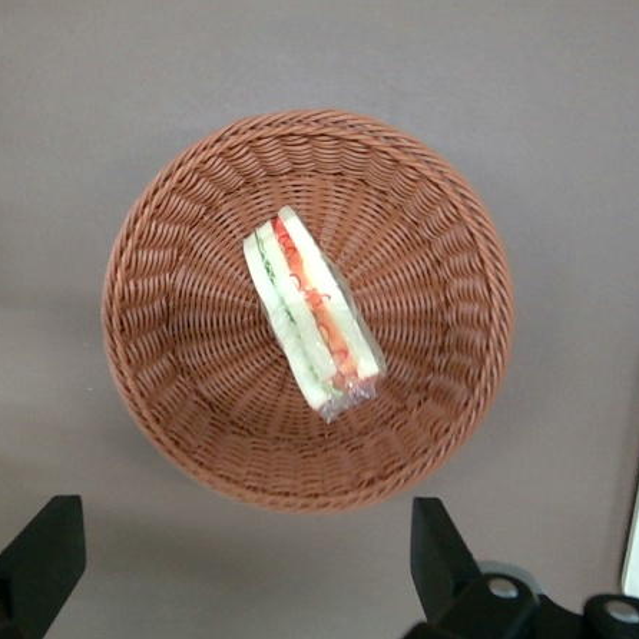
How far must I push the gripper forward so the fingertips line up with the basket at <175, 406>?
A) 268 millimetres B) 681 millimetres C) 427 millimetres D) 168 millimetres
A
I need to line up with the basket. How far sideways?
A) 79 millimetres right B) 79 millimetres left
B
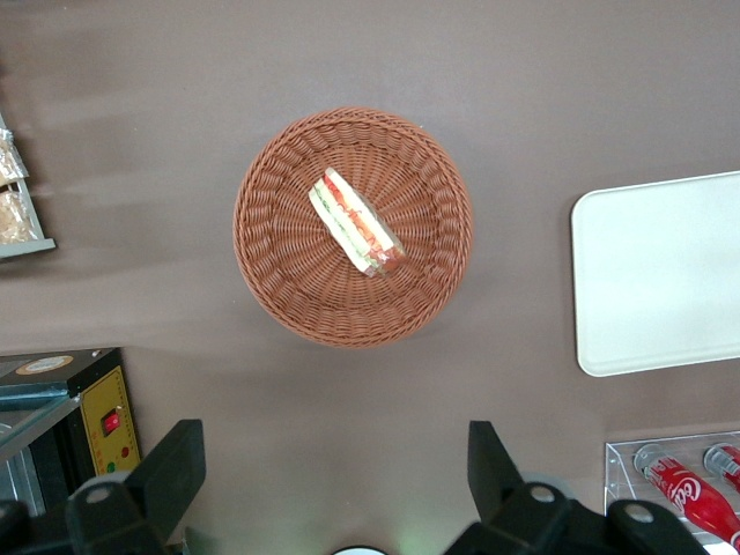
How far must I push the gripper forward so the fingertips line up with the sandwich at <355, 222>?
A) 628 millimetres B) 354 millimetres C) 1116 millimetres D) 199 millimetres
B
